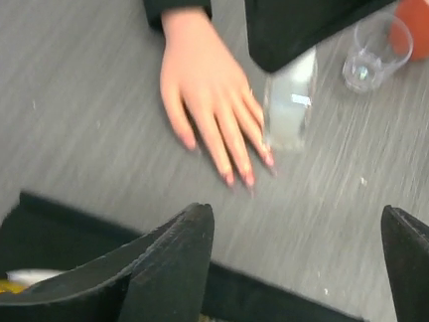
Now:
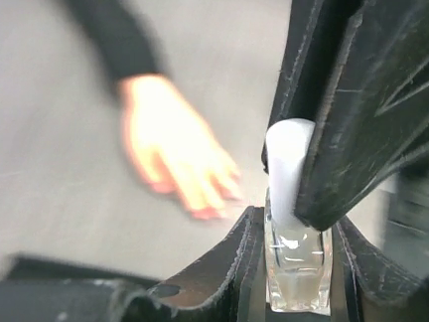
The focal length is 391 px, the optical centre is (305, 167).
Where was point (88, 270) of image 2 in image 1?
[93, 220]
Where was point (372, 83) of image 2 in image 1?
moved
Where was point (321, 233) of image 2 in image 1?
moved
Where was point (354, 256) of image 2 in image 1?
on the gripper
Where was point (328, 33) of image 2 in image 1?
moved
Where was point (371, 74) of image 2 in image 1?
moved
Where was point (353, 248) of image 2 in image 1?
on the gripper
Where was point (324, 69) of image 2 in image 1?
moved
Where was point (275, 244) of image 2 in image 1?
moved
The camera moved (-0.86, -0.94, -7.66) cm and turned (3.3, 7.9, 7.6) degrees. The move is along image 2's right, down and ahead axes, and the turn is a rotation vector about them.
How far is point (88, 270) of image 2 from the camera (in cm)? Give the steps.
In image 1: (93, 220)
Lens distortion: small
Without the rotation = (93, 220) rotated by (-3.3, -7.9, -7.6) degrees = (26, 283)
Disparity in x = 26 - 88 = -62 px
Pixels from centre = 26 - 305 = -279 px
Depth = (focal length · move right - pixels from centre · move ahead) / disparity = (391 · (-0.86) - (-279) · (-7.66)) / (-62) = (-336.26 - 2137.14) / (-62) = -2473.4 / (-62) = 39.9 cm
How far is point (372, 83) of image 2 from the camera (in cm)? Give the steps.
In image 1: it moved, so can't triangulate
Depth by eye ≈ 8.1 cm
